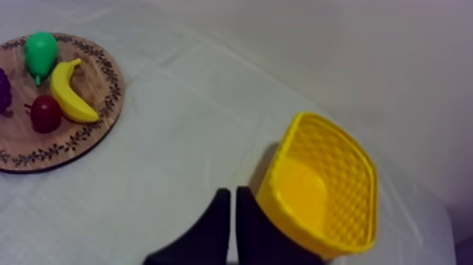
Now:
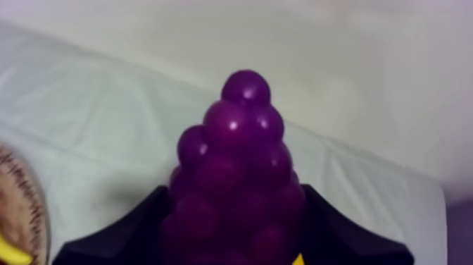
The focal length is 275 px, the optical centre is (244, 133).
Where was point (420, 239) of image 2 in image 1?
[430, 235]
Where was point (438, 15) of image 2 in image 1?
[431, 23]
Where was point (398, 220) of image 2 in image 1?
[409, 210]
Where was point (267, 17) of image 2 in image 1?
[323, 15]
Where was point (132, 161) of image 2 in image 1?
[206, 88]
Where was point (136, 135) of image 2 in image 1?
[211, 75]
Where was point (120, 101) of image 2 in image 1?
[201, 53]
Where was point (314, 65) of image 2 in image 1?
[349, 55]
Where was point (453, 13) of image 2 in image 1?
[441, 22]
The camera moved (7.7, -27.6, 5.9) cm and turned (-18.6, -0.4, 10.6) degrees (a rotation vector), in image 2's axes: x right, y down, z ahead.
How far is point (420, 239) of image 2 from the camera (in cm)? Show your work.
Match in image 1: (430, 235)
Lens distortion: too large to triangulate
Depth by eye ≈ 53.0 cm
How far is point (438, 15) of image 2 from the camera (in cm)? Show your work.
Match in image 1: (431, 23)
Lens distortion: too large to triangulate
Depth by eye ≈ 28.2 cm
